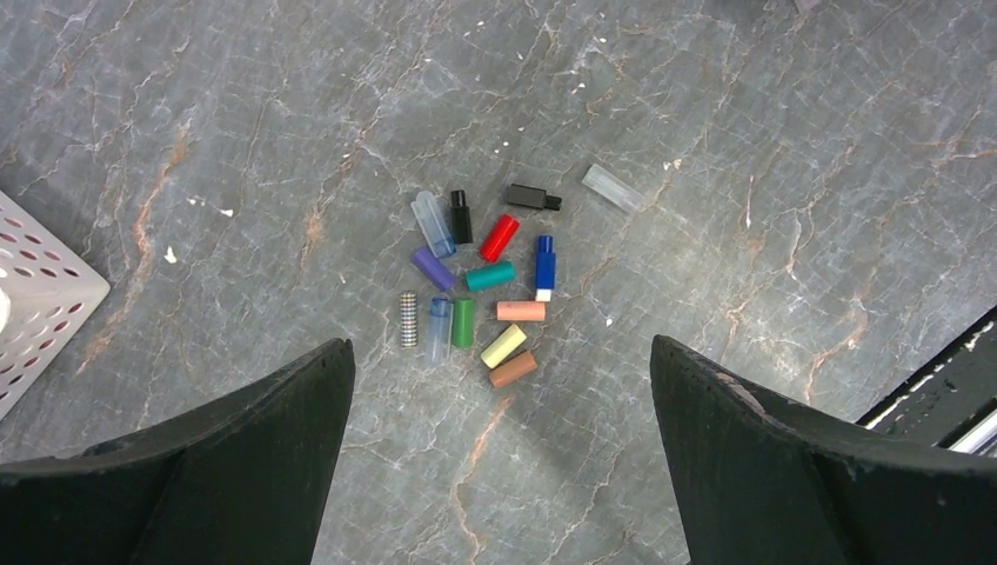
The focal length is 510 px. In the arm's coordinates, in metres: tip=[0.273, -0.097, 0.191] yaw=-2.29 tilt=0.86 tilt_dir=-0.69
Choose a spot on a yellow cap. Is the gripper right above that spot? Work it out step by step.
Yellow cap: at (510, 340)
Spot straight below the gripper: (510, 307)
Error right in the picture ≈ 0.001 m
Error up in the picture ≈ -0.022 m
Picture right, in the arm's axes = (cos(yaw), sin(yaw)) = (cos(-2.29), sin(-2.29)) = (-0.659, -0.752)
Picture up, in the arm's axes = (-sin(yaw), cos(yaw)) = (0.752, -0.659)
Move = error right × picture right + error up × picture up = 0.001 × (-0.659, -0.752) + (-0.022) × (0.752, -0.659) = (-0.017, 0.014) m
Goal = tip + move = (0.273, -0.097) + (-0.017, 0.014) = (0.256, -0.083) m
Length of the move = √((-0.017)² + 0.014²) = 0.022 m
Lined up (within 0.02 m)? 0.022 ≥ 0.02, so no
